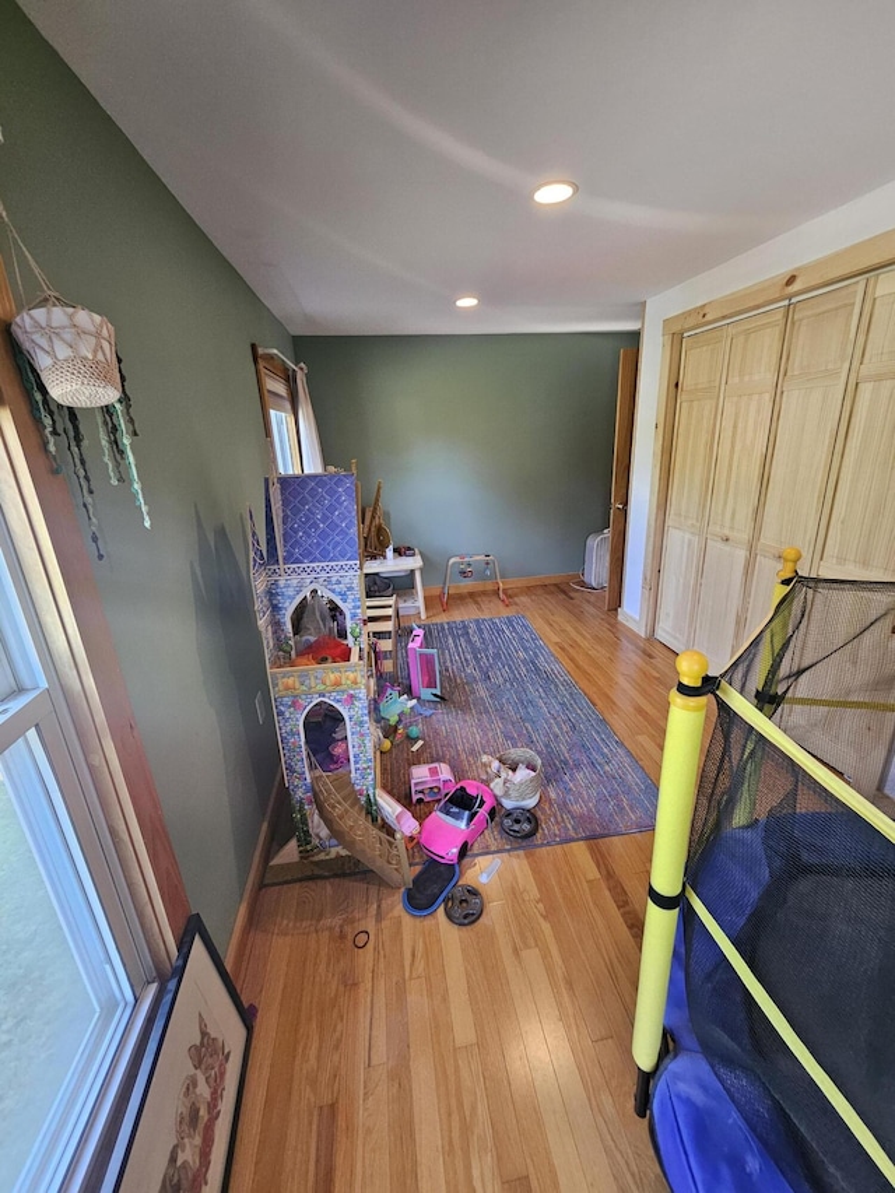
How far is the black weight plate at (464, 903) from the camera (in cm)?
168.4
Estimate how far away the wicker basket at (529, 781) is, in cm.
207.2
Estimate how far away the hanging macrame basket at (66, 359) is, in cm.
75.5
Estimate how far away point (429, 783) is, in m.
2.189
